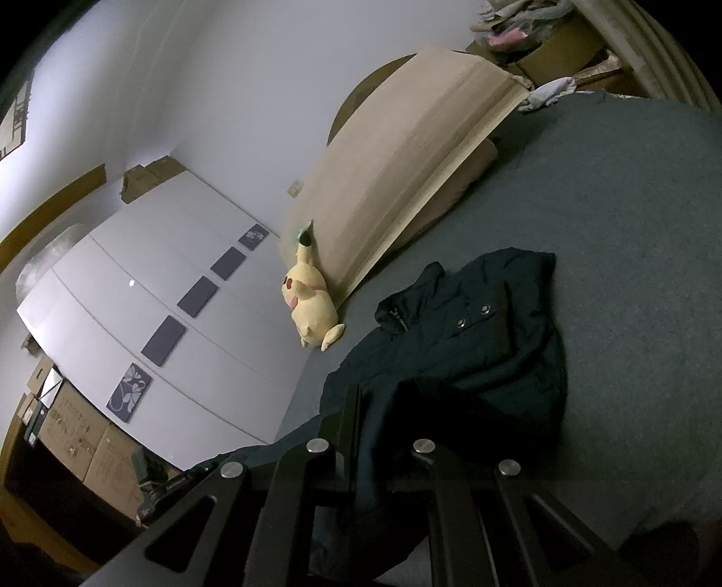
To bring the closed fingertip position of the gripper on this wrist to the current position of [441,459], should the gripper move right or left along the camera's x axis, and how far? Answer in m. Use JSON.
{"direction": "right", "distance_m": 0.023}

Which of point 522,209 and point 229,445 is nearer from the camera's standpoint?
point 522,209

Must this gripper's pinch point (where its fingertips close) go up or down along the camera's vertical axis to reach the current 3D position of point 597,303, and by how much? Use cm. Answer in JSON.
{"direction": "up", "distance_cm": 5.4}

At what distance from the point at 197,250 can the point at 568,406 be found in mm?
2215

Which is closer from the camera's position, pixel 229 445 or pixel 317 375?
pixel 317 375

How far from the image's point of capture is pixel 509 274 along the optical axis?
1.048 ft

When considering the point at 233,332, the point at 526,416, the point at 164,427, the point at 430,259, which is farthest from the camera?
the point at 233,332

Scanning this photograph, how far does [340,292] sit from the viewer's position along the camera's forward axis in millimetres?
1068

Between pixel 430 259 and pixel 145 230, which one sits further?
pixel 145 230

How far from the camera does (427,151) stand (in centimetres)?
64.3

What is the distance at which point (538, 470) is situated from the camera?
0.615 ft

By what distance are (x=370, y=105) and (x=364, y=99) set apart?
0.914 meters

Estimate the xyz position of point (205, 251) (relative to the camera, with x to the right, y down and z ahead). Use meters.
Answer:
(-1.205, -0.516, 1.814)

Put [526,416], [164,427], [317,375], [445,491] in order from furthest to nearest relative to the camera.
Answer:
[164,427]
[317,375]
[526,416]
[445,491]

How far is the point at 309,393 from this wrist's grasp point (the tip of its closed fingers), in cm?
71.0

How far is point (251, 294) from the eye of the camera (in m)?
1.932

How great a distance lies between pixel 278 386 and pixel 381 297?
1252 millimetres

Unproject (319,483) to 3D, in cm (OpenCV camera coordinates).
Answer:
(-1.3, 4.9, 7.2)

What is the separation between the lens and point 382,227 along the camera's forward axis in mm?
842

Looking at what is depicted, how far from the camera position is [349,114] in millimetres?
1500

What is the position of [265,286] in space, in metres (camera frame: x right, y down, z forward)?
(-0.765, -0.250, 2.045)

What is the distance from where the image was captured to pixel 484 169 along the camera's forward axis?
0.704 meters

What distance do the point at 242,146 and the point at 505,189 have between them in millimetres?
2180

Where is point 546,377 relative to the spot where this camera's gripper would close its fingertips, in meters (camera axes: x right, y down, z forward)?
(0.172, 0.019, 0.091)

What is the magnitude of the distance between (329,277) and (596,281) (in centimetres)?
90.1

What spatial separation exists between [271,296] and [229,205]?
1011 mm

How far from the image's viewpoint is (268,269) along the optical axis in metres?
2.138
